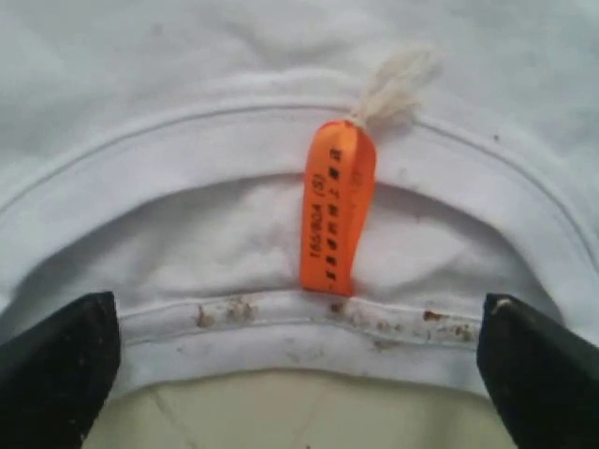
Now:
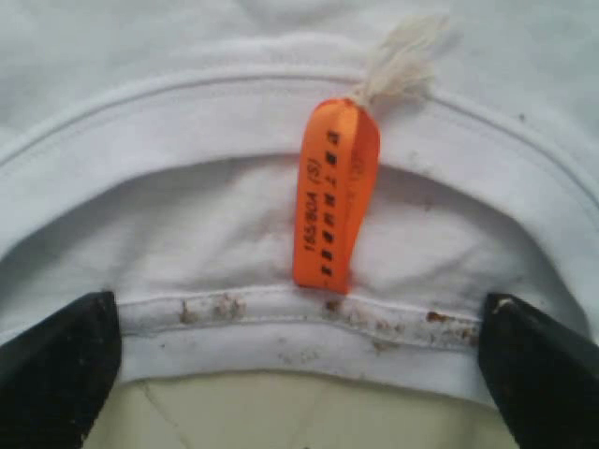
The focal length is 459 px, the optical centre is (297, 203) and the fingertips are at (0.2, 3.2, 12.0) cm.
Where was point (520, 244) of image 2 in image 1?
[501, 249]
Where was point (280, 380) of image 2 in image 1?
[285, 379]
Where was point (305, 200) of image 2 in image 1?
[311, 212]
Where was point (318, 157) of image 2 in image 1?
[322, 172]
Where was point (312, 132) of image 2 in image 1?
[316, 150]
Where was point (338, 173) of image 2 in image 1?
[340, 186]
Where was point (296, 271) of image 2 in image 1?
[303, 276]
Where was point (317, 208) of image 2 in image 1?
[322, 218]
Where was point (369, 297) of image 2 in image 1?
[370, 299]
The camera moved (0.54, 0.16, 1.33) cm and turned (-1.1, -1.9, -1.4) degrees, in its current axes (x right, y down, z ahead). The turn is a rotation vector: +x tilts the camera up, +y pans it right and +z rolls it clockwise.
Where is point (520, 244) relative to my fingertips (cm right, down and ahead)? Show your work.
Match in image 1: (501, 249)
Lens distortion: small
Corrected for the turn = (501, 249) rotated by (1.1, 1.9, 1.4) degrees = (518, 246)
Shift in x = 518 - 520 = -2 px, too small to triangulate
Depth by eye: about 11.7 cm
Right of the camera = (x - centre x) * depth / focal length = (520 - 297) * 11.7 / 459 = 5.7 cm
Down from the camera = (y - centre y) * depth / focal length = (244 - 203) * 11.7 / 459 = 1.0 cm
From the fingertips = (right, down, depth) - fingertips = (5.7, 1.0, 11.7) - (0.2, 3.2, 12.0) = (5.5, -2.2, -0.3) cm
Would the fingertips close on that exact spot? no
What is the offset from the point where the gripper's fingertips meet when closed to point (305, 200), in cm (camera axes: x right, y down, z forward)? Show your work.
Match in image 1: (311, 212)
Lens distortion: small
Corrected for the turn = (311, 212) rotated by (1.1, 1.9, 1.4) degrees = (326, 204)
Shift in x = 326 - 305 = 21 px
Pixels from centre = 326 - 297 = 29 px
Depth = (focal length * move right - pixels from centre * move ahead) / shift = (459 * 0.54 - 29 * 1.33) / 21 = (247.86 - 38.57) / 21 = 209.29 / 21 = 10.0 cm
Right of the camera = (x - centre x) * depth / focal length = (305 - 297) * 10.0 / 459 = 0.2 cm
Down from the camera = (y - centre y) * depth / focal length = (200 - 203) * 10.0 / 459 = -0.1 cm
From the fingertips = (right, down, depth) - fingertips = (0.2, -0.1, 10.0) - (0.2, 3.2, 12.0) = (0.0, -3.3, -2.0) cm
Would the fingertips close on that exact spot? no
